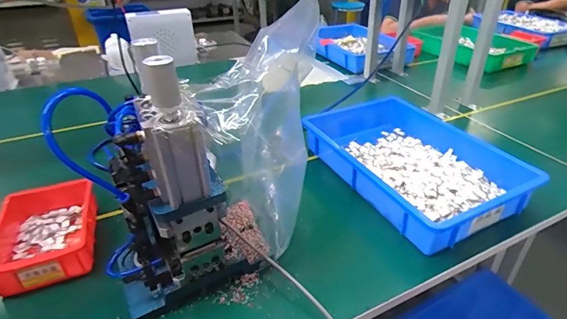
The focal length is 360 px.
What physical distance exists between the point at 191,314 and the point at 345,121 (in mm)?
594

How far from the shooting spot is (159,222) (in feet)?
1.445

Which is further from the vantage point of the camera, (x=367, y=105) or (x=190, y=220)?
(x=367, y=105)

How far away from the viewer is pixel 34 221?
636mm

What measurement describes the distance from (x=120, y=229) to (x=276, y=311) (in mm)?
305

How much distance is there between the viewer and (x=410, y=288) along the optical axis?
520mm

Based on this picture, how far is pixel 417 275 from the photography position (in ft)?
1.772

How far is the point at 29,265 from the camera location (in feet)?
1.701

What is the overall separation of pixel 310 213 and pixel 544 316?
58.9 cm

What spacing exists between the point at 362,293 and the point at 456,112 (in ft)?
2.271

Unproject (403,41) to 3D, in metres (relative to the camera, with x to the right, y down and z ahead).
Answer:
(0.413, -0.406, 1.201)

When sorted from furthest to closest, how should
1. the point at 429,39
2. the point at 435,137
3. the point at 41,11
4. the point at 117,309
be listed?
the point at 41,11
the point at 429,39
the point at 435,137
the point at 117,309

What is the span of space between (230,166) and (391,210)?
312 mm

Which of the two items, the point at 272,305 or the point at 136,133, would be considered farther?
the point at 272,305

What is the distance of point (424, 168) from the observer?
2.303 ft

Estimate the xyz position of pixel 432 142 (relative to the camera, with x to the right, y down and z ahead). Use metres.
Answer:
(0.354, -0.041, 0.824)

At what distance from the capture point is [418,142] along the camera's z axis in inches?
33.26

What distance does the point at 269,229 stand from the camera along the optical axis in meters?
0.598

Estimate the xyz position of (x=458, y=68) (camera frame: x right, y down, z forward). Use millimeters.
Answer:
(546, -282, 1076)

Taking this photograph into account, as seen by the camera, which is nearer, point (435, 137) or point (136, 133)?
point (136, 133)

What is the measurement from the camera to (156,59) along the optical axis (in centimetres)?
37.0

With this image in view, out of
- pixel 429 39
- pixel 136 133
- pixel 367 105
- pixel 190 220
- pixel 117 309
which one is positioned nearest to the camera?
pixel 136 133

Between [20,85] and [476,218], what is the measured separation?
1334mm
